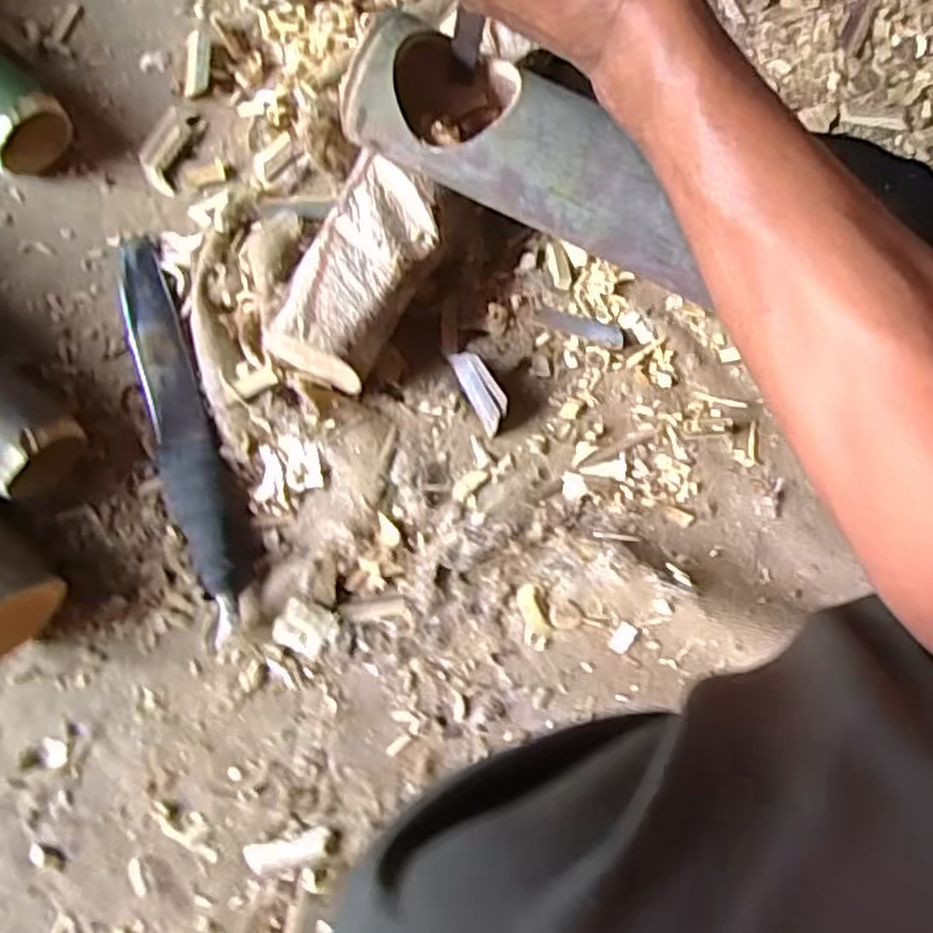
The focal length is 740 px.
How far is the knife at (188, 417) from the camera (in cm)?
48.6
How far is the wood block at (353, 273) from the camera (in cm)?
48.0
